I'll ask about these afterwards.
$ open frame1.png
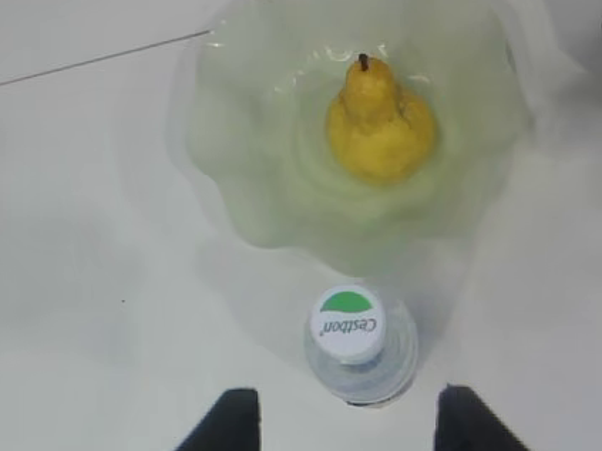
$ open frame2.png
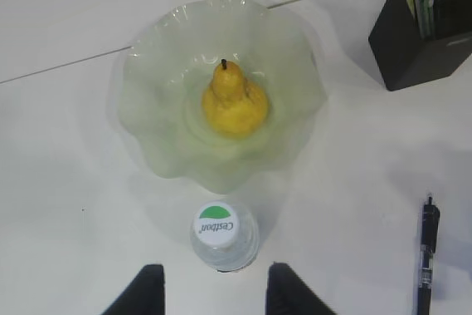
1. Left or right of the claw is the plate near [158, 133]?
left
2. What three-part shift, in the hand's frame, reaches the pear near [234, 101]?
right by 2.3cm / up by 0.4cm / forward by 31.6cm
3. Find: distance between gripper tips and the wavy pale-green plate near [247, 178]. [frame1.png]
35.8cm
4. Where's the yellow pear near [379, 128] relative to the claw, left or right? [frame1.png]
right
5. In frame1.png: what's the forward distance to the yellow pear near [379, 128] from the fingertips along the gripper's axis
32.8cm
